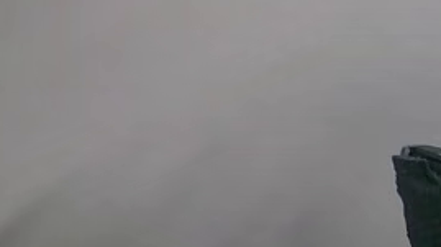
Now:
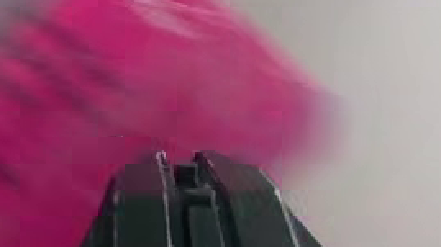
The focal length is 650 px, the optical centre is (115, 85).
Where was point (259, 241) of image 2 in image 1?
on the gripper
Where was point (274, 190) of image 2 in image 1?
on the gripper
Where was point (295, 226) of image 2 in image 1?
on the gripper
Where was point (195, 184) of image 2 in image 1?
on the gripper
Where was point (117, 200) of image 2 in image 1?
on the gripper
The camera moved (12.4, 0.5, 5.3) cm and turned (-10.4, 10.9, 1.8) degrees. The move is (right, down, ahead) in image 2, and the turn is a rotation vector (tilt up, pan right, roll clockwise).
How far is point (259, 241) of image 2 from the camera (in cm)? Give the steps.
In image 1: it moves with the camera, so can't triangulate
Estimated depth ≈ 6.9 cm
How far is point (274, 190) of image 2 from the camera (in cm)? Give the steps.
In image 1: it moves with the camera, so can't triangulate
Estimated depth ≈ 7.8 cm
